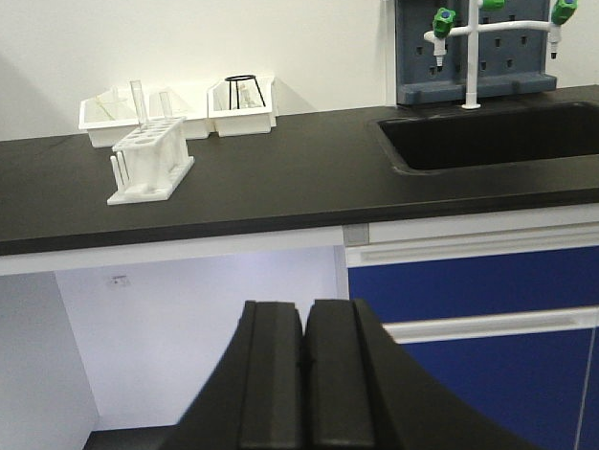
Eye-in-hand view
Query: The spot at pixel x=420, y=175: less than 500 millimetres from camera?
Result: no
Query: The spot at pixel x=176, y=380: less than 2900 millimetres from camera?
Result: yes
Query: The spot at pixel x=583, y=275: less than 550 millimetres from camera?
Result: no
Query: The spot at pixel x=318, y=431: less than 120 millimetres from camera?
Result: yes
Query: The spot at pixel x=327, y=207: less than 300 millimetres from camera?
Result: no
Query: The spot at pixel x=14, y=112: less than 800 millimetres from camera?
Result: no
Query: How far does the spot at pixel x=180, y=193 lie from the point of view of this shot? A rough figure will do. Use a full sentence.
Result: The spot at pixel x=180, y=193 lies at roughly 814 millimetres from the camera.
